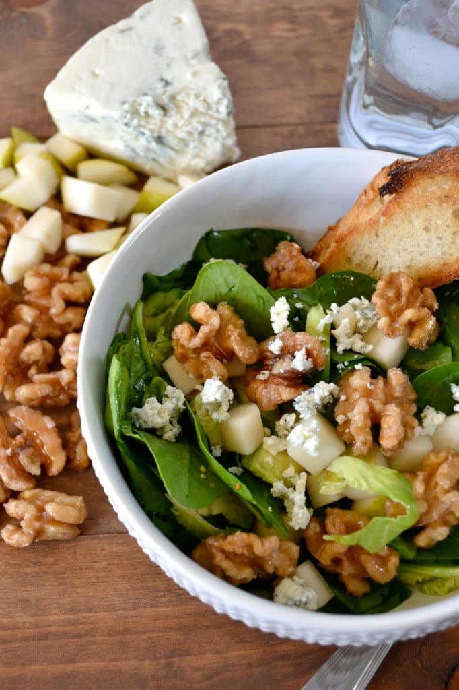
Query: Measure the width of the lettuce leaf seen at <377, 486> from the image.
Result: 3.1 cm.
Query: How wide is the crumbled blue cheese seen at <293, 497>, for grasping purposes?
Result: 1.0 cm.
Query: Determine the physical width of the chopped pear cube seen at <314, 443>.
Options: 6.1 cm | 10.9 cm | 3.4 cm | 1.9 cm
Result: 1.9 cm
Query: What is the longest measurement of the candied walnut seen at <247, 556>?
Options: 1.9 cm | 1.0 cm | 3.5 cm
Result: 3.5 cm
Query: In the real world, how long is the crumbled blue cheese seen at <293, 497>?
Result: 2.1 cm.
